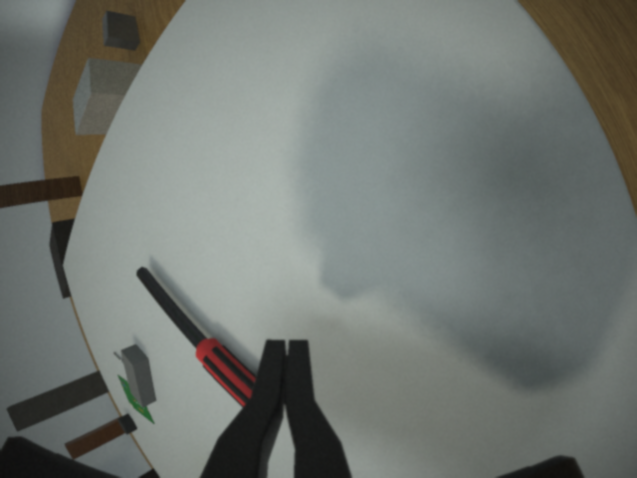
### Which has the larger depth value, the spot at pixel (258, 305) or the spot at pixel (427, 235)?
The spot at pixel (258, 305) is further away.

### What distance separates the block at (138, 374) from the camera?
That's 24.8 centimetres.

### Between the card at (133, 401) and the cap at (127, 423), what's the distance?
approx 8.9 centimetres

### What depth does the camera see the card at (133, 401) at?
It's 33.6 centimetres away.

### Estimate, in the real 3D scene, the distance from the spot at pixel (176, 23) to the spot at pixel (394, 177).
Estimated: 17.8 centimetres.

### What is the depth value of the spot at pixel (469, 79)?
8.3 centimetres, roughly.

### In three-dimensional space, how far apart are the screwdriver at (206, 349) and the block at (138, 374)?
Best guess: 15.7 centimetres.

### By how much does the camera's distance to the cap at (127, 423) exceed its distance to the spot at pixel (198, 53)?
That's about 22.1 centimetres.

